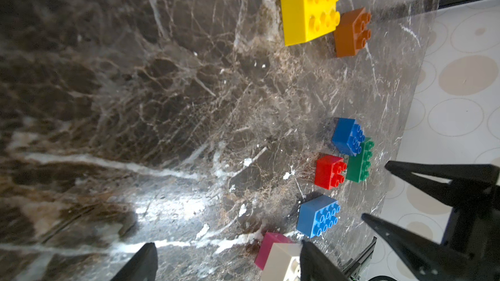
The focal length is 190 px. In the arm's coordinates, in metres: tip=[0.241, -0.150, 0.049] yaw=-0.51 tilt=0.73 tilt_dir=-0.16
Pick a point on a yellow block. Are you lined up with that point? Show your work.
Yellow block: at (311, 17)
Going straight down, the gripper lands at: (188, 216)
Gap right in the image ≈ 0.095 m
Gap up in the image ≈ 0.124 m
Image right, in the arm's axes = (cos(yaw), sin(yaw)) = (cos(-0.51), sin(-0.51)) = (0.873, -0.488)
Image up, in the arm's axes = (-sin(yaw), cos(yaw)) = (0.488, 0.873)
Move = gap right × image right + gap up × image up = 0.095 × (0.873, -0.488) + 0.124 × (0.488, 0.873) = (0.143, 0.062) m
New position = tip + move = (0.241, -0.150) + (0.143, 0.062) = (0.384, -0.088) m
Distance to move = √(0.143² + 0.062²) = 0.156 m
Lined up (within 0.02 m)? 0.156 ≥ 0.02, so no
